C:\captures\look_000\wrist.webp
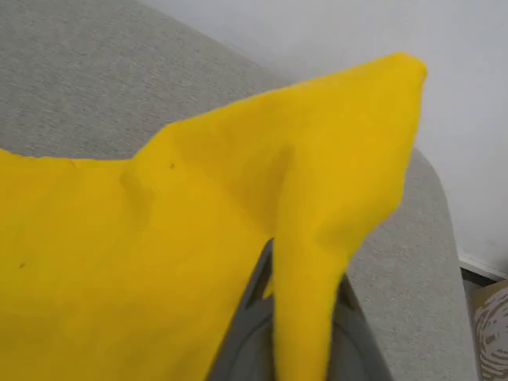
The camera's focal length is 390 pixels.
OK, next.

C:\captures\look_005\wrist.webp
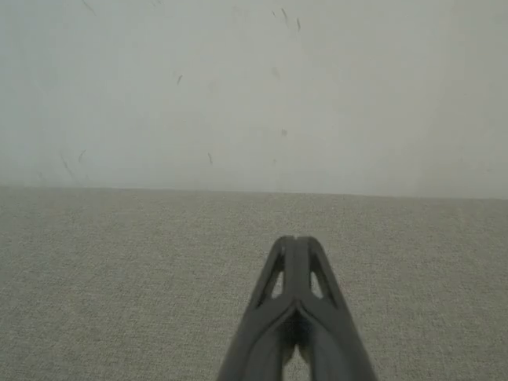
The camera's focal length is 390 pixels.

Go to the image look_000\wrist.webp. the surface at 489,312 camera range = 30.5 in.
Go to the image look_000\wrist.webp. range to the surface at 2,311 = 6.6 in.
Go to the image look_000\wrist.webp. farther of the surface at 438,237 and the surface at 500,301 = The surface at 500,301.
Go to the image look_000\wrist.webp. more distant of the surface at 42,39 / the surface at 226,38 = The surface at 226,38.
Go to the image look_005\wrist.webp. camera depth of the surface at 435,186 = 23.3 in.
